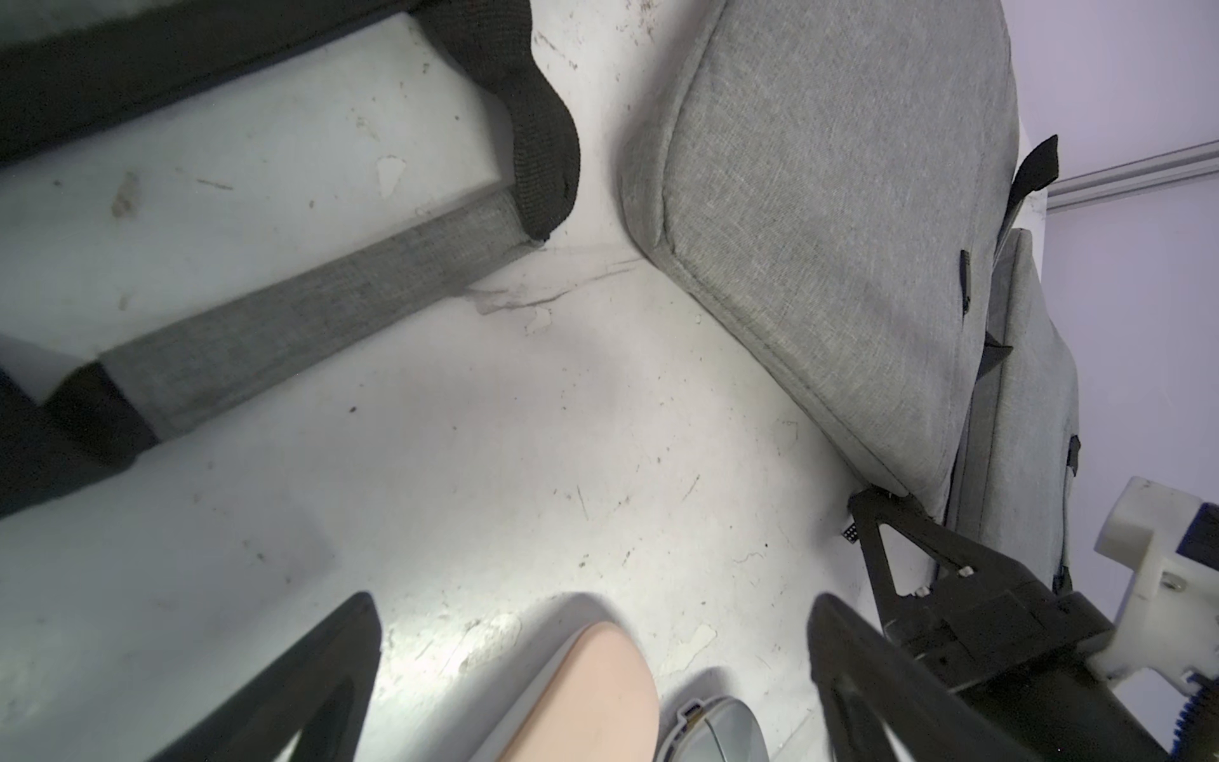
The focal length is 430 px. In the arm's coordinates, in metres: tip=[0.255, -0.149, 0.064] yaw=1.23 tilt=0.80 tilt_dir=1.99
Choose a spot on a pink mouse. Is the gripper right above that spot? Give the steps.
Pink mouse: pixel (594, 700)
Spot straight below the gripper: (512, 555)
Error right in the image ≈ 0.019 m
Error up in the image ≈ -0.040 m
Image right, in the arm's axes = (cos(yaw), sin(yaw)) = (cos(1.23), sin(1.23)) = (0.334, 0.942)
Image up, in the arm's axes = (-sin(yaw), cos(yaw)) = (-0.942, 0.334)
Move = error right * image right + error up * image up = 0.019 * (0.334, 0.942) + (-0.040) * (-0.942, 0.334) = (0.044, 0.005) m
New position = tip + move = (0.255, -0.149) + (0.044, 0.005) = (0.299, -0.144) m
Distance to move = sqrt(0.044^2 + 0.005^2) = 0.044 m
Lined up (within 0.02 m)? 0.044 >= 0.02, so no
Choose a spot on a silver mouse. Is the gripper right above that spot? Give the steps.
Silver mouse: pixel (713, 732)
Spot straight below the gripper: (512, 555)
Error right in the image ≈ 0.082 m
Error up in the image ≈ -0.080 m
Image right, in the arm's axes = (cos(yaw), sin(yaw)) = (cos(1.23), sin(1.23)) = (0.334, 0.942)
Image up, in the arm's axes = (-sin(yaw), cos(yaw)) = (-0.942, 0.334)
Move = error right * image right + error up * image up = 0.082 * (0.334, 0.942) + (-0.080) * (-0.942, 0.334) = (0.103, 0.051) m
New position = tip + move = (0.255, -0.149) + (0.103, 0.051) = (0.358, -0.098) m
Distance to move = sqrt(0.103^2 + 0.051^2) = 0.115 m
Lined up (within 0.02 m)? 0.115 >= 0.02, so no
